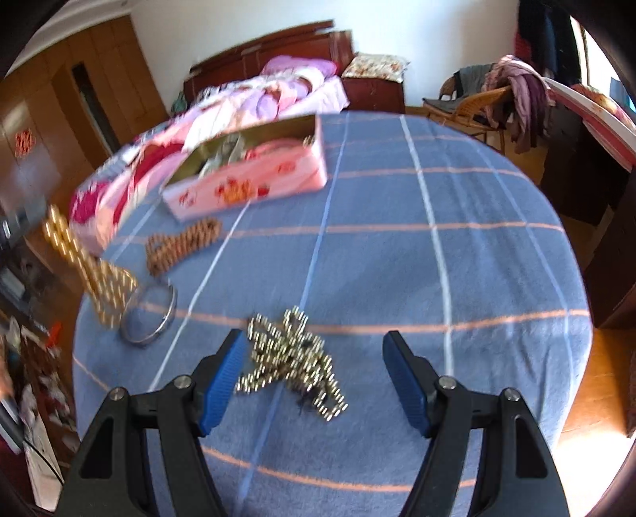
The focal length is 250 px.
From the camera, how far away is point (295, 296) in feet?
0.54

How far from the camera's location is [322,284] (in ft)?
0.54

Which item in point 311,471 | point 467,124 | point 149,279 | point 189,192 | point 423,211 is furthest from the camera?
point 467,124

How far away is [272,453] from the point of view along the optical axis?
0.10 metres

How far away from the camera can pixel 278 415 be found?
0.11m

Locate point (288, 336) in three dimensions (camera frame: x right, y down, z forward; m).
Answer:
(-0.013, 0.039, 0.142)

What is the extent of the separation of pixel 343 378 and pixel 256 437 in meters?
0.06

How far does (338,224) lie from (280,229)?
0.05 metres

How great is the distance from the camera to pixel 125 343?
163 mm

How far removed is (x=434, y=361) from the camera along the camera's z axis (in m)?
0.11

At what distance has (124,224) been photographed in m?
0.31

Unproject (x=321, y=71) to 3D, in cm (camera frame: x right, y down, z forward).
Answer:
(8.4, -155.3, 142.4)

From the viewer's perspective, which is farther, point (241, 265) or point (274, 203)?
point (274, 203)

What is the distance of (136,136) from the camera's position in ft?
7.35

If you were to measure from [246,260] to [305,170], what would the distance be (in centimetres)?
10.7

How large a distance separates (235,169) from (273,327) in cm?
16.5

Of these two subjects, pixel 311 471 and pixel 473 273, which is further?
pixel 473 273

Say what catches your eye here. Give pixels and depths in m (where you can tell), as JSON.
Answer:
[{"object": "tin", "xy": [254, 183], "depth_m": 0.238}, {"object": "gold necklace", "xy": [86, 271]}, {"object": "silvery bead chain", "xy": [294, 358]}, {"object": "silver bangle", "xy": [149, 318]}, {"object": "brown bead bracelet", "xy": [179, 245]}]
